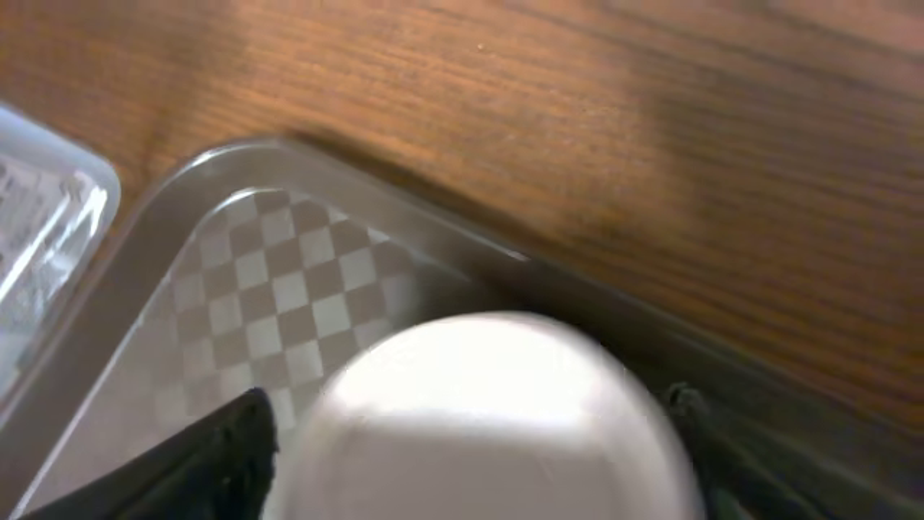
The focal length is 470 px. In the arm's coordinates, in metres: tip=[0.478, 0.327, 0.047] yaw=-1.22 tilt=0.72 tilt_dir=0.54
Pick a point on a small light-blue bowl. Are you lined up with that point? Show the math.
Small light-blue bowl: at (491, 421)
Where the gripper would land, going straight down: (456, 430)
Gap right in the image ≈ 0.010 m
Gap up in the image ≈ 0.003 m
Image right, in the arm's axes = (cos(yaw), sin(yaw)) = (cos(-1.22), sin(-1.22)) = (0.344, -0.939)
Image up, in the arm's axes = (-sin(yaw), cos(yaw)) = (0.939, 0.344)
Move = gap right × image right + gap up × image up = 0.010 × (0.344, -0.939) + 0.003 × (0.939, 0.344) = (0.006, -0.008) m
New position = tip + move = (0.478, 0.327) + (0.006, -0.008) = (0.484, 0.319) m
Length of the move = √(0.006² + (-0.008)²) = 0.010 m
Lined up (within 0.02 m)? 0.010 < 0.02, so yes
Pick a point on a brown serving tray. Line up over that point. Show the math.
Brown serving tray: at (276, 275)
Where the gripper would land, going straight down: (456, 430)
Gap right in the image ≈ -0.074 m
Gap up in the image ≈ 0.046 m
Image right, in the arm's axes = (cos(yaw), sin(yaw)) = (cos(-1.22), sin(-1.22)) = (0.344, -0.939)
Image up, in the arm's axes = (-sin(yaw), cos(yaw)) = (0.939, 0.344)
Move = gap right × image right + gap up × image up = -0.074 × (0.344, -0.939) + 0.046 × (0.939, 0.344) = (0.018, 0.085) m
New position = tip + move = (0.478, 0.327) + (0.018, 0.085) = (0.496, 0.412) m
Length of the move = √(0.018² + 0.085²) = 0.087 m
Lined up before moving (within 0.02 m)? 0.087 ≥ 0.02, so no
